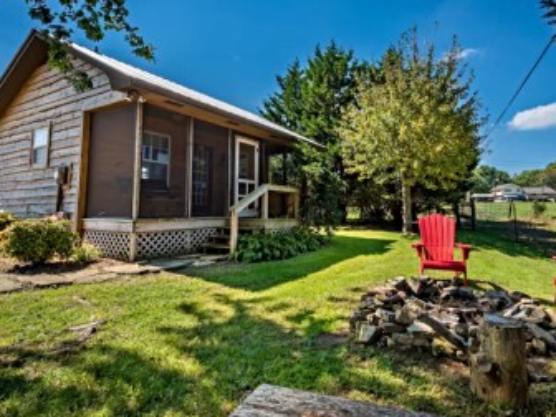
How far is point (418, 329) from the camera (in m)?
2.797
